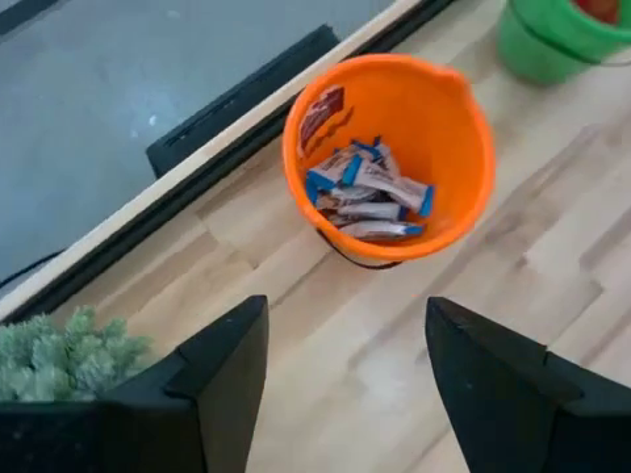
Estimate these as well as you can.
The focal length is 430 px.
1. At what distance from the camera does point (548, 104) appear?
Somewhere near 20 in.
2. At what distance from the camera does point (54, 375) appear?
Somewhere near 11 in.
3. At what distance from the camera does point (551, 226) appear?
Somewhere near 19 in.
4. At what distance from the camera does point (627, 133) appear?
Somewhere near 20 in.
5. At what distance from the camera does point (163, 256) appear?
Somewhere near 17 in.
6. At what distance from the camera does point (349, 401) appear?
Somewhere near 17 in.
